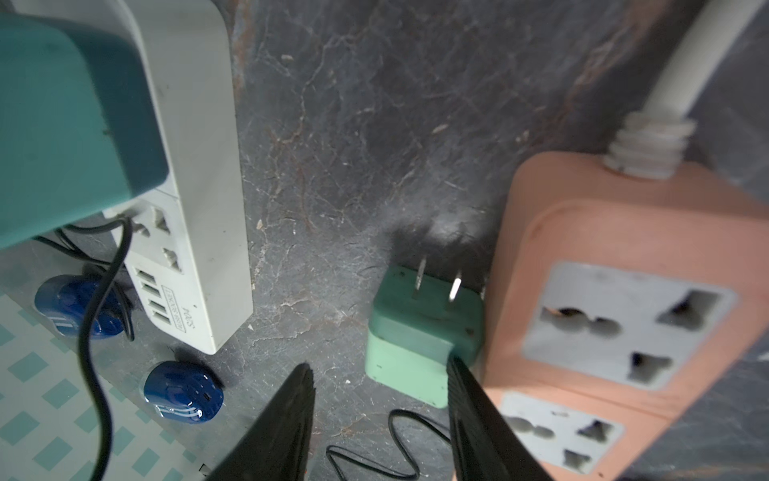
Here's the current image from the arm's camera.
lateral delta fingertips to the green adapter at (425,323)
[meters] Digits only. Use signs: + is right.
0.016
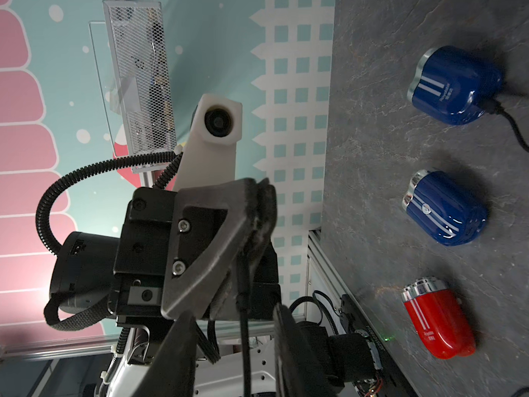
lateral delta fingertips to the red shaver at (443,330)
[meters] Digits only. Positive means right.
0.211
